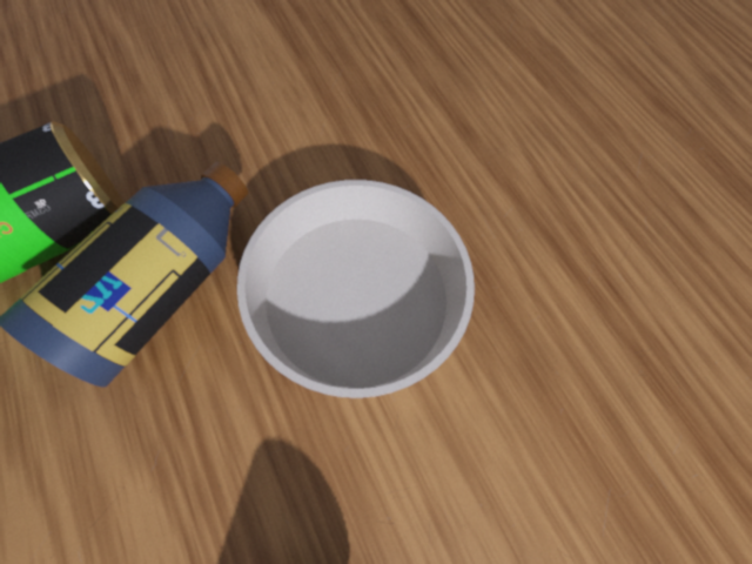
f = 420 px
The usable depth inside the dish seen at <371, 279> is 3.4cm.
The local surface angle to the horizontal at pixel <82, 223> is 87 deg.
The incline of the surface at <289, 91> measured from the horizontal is 0 deg.
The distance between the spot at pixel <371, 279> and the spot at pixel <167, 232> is 13.4cm.
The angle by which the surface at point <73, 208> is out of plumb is 23 deg.
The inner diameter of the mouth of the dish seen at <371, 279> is 13.9cm.
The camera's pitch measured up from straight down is 23 deg.
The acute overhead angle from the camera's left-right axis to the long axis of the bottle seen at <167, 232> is 57 deg.
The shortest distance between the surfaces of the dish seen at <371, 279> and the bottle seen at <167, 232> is 1.7cm.
